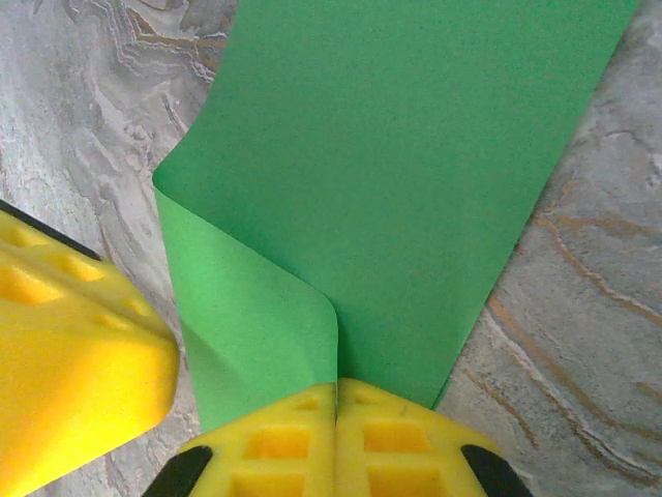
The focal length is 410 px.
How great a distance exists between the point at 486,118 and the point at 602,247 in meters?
0.032

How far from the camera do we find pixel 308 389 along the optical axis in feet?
0.280

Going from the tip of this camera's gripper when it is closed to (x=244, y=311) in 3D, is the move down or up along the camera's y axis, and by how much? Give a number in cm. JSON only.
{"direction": "up", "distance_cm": 1.9}

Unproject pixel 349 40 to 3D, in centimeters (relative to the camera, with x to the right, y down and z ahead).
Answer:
(0.4, -5.0, 9.8)

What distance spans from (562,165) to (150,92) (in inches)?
5.12

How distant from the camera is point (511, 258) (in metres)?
0.079

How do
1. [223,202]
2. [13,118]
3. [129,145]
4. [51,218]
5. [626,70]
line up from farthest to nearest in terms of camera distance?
[13,118] → [51,218] → [129,145] → [223,202] → [626,70]

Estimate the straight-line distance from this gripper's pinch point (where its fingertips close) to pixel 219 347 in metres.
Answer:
0.039

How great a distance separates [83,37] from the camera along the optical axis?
0.538ft

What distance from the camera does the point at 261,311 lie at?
0.106 meters

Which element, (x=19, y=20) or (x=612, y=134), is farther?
(x=19, y=20)

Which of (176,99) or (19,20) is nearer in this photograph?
(176,99)

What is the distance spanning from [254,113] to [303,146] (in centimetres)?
2.0

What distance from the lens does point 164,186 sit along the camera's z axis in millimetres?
129

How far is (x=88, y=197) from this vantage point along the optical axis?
15.8cm

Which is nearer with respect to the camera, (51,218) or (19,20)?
(51,218)

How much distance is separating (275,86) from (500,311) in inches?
3.14

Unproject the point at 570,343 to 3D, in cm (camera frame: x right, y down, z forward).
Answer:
(4.3, 1.7, 7.3)

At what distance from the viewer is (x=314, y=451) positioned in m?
0.062

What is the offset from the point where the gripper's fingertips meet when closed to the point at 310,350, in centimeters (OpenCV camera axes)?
(-0.6, -1.1, 0.5)

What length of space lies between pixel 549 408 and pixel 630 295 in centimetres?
2.5

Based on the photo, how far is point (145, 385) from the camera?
70mm

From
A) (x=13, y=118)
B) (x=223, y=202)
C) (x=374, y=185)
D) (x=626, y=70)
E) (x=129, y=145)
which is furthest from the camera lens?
(x=13, y=118)

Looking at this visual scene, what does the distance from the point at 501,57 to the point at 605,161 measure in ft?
0.092

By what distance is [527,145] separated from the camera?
7.7cm

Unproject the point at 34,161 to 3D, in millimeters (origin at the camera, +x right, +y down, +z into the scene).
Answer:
(-136, -40, 183)

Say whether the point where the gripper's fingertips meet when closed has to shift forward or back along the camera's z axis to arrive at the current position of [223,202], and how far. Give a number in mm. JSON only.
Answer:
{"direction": "forward", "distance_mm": 23}
